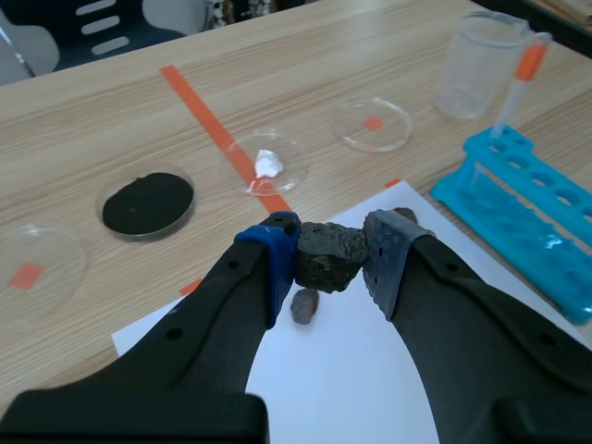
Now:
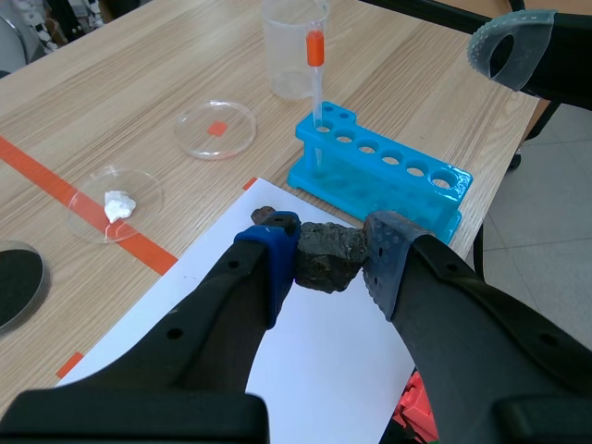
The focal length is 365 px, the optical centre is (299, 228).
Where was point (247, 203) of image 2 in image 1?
[385, 200]
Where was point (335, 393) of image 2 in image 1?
[431, 413]
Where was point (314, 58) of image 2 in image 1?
[527, 71]
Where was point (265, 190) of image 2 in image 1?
[406, 193]
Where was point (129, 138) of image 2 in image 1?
[290, 109]
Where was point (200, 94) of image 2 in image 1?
[363, 88]
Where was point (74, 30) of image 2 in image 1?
[243, 13]
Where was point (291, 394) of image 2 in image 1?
[387, 396]
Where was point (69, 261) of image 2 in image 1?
[214, 199]
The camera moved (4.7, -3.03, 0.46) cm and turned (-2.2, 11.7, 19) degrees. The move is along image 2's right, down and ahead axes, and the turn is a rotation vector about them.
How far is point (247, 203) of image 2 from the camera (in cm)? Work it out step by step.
Match in image 1: (385, 200)
Lens distortion: small
With the camera's turn undone = (385, 200) rotated by (2.2, -11.7, -19) degrees = (295, 173)
Disparity in x = 295 - 247 = 48 px
Pixels from centre = 295 - 299 = -4 px
Depth = (focal length · move right - pixels from centre · move ahead) / disparity = (365 · 4.7 - (-4) · 0.46) / 48 = (1715.5 - (-1.84)) / 48 = 1717.34 / 48 = 35.8 cm
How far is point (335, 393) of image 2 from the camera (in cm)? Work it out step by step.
Match in image 1: (431, 413)
Lens distortion: small
With the camera's turn undone = (431, 413) rotated by (2.2, -11.7, -19) degrees = (397, 348)
Disparity in x = 397 - 335 = 62 px
Pixels from centre = 397 - 299 = 98 px
Depth = (focal length · move right - pixels from centre · move ahead) / disparity = (365 · 4.7 - 98 · 0.46) / 62 = (1715.5 - 45.08) / 62 = 1670.42 / 62 = 26.9 cm
